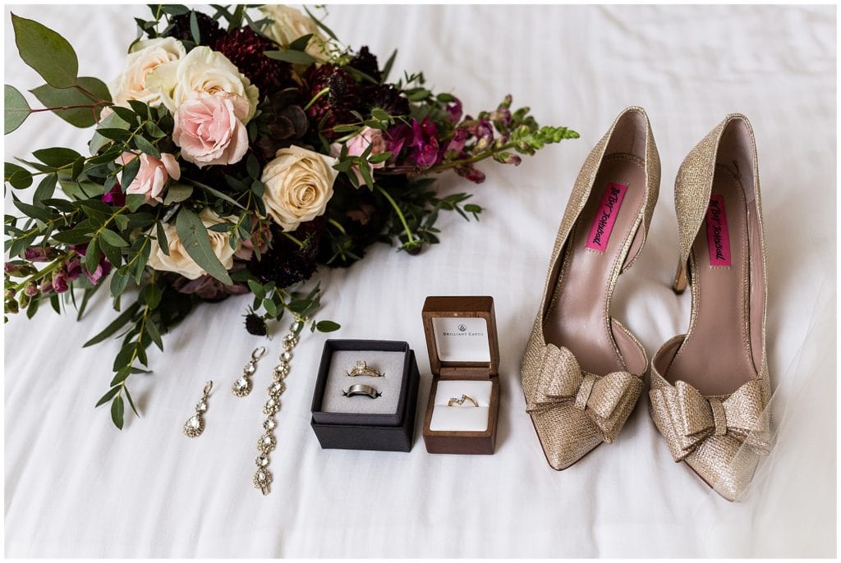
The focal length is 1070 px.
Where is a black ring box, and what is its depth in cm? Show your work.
Position in the image: (368, 423)
Edge pixels: (350, 449), (392, 341)
Size in the image = √((392 - 350)² + (449 - 341)²) = 116 px
Physical size ≈ 7.6 cm
Distance from the camera = focal length × physical size / size in the image = 1070 × 7.6 / 116 = 70.1 cm
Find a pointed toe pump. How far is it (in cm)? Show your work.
Position in the image: (720, 319)
Edge pixels: (713, 487), (727, 117)
Size in the image = √((727 - 713)² + (487 - 117)²) = 370 px
Physical size ≈ 25.2 cm
Distance from the camera = focal length × physical size / size in the image = 1070 × 25.2 / 370 = 72.9 cm
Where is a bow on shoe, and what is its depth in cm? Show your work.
Position in the image: (710, 417)
Edge pixels: (654, 414), (767, 420)
Size in the image = √((767 - 654)² + (420 - 414)²) = 113 px
Physical size ≈ 7.1 cm
Distance from the camera = focal length × physical size / size in the image = 1070 × 7.1 / 113 = 67.2 cm
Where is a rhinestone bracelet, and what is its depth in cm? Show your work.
Position in the image: (275, 408)
Edge pixels: (258, 488), (296, 320)
Size in the image = √((296 - 258)² + (488 - 320)²) = 172 px
Physical size ≈ 12.1 cm
Distance from the camera = focal length × physical size / size in the image = 1070 × 12.1 / 172 = 75.3 cm
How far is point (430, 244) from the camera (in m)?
0.842
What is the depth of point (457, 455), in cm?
71.2
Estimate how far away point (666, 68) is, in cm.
95.4
